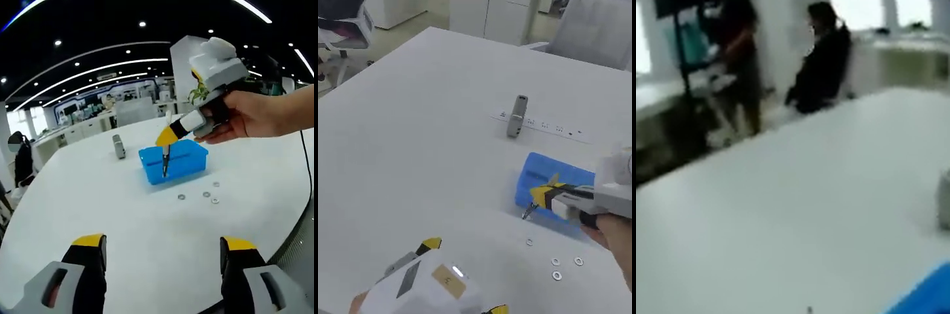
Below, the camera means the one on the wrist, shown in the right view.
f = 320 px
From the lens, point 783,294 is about 30.4 cm away.
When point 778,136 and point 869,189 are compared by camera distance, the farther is point 778,136.
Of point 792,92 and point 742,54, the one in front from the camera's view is point 792,92.
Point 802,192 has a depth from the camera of 49.3 cm.
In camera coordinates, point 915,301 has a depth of 21.4 cm.
